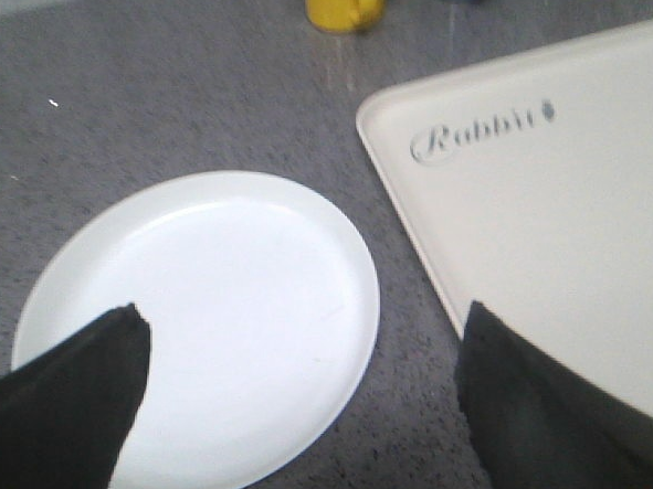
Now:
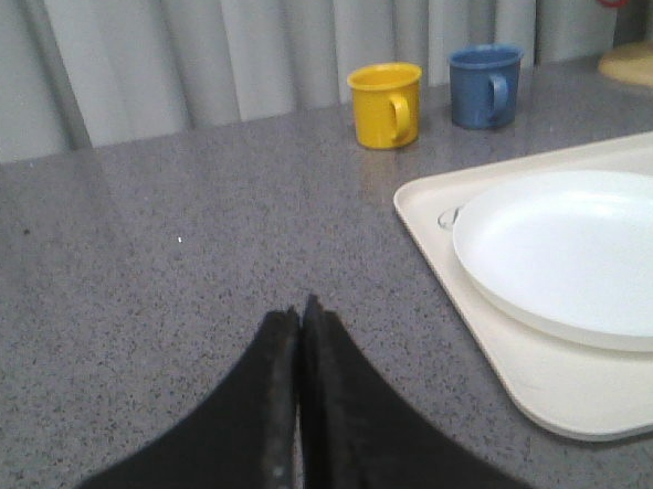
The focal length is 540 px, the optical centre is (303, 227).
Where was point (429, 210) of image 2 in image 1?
[399, 133]
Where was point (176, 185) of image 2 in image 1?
[78, 87]
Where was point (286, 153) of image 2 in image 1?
[218, 36]
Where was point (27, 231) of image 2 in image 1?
out of view
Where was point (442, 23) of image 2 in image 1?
out of view
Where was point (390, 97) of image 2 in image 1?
out of view
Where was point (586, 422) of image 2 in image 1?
hidden
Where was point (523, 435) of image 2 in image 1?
hidden
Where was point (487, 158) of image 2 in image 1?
[469, 47]
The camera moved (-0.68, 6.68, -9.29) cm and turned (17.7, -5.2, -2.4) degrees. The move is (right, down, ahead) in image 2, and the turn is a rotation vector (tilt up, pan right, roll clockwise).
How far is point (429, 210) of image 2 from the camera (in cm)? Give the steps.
Same point in image 1: (399, 133)
Lens distortion: small
Corrected for the turn = (399, 133) rotated by (-17.7, 5.2, 2.4) degrees = (451, 306)
Disparity in y = 306 − 210 = 96 px
Pixels from centre = 306 − 227 = 79 px
Depth = (focal length × move down − pixels from centre × move ahead) / disparity = (540 × 6.68 − 79 × (-9.29)) / 96 = (3607.2 − (-733.91)) / 96 = 4341.11 / 96 = 45.2 cm
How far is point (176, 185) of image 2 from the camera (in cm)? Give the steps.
Same point in image 1: (78, 87)
Lens distortion: small
Corrected for the turn = (78, 87) rotated by (-17.7, 5.2, 2.4) degrees = (142, 251)
Disparity in y = 251 − 185 = 66 px
Pixels from centre = 251 − 227 = 24 px
Depth = (focal length × move down − pixels from centre × move ahead) / disparity = (540 × 6.68 − 24 × (-9.29)) / 66 = (3607.2 − (-222.96)) / 66 = 3830.16 / 66 = 58.0 cm
